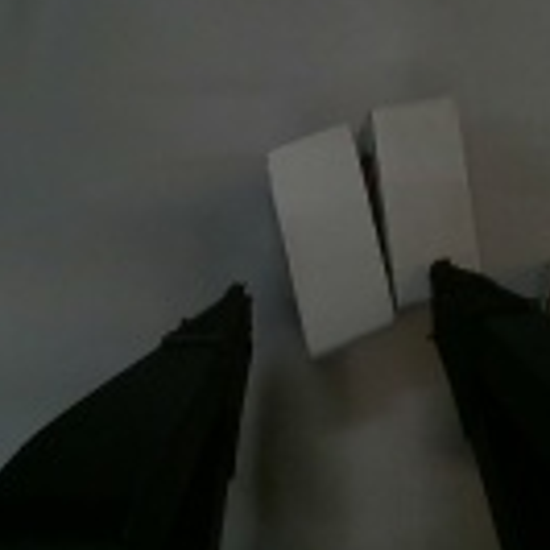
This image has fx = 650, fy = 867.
What's the distance to the spot at 101,14 from the camera position? A rough figure will do. about 17 cm
Need depth of the spot at 204,188 from the camera. A rough figure will do. about 17 cm
what depth is the spot at 229,150 at
A rough figure will do. about 17 cm
Tell me if the spot at 324,535 is farther away than the spot at 55,543. yep
The spot at 407,456: less than 40 cm from camera? yep
does the spot at 258,436 sit further than 14 cm away from the lens yep
